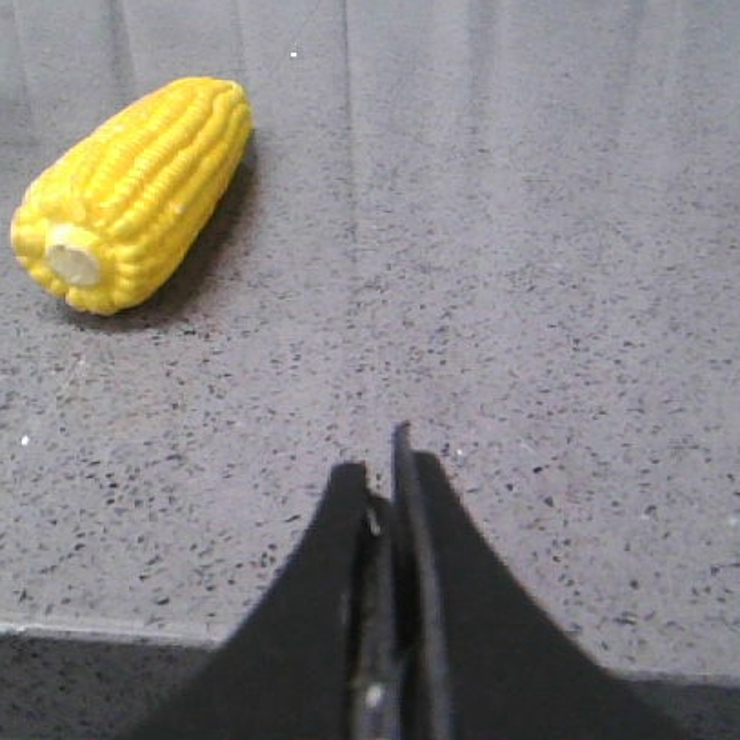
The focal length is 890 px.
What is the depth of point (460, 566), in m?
0.09
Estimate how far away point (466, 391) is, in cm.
25.6
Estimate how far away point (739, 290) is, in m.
0.30
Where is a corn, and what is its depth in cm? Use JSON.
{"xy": [108, 222], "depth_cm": 27.0}
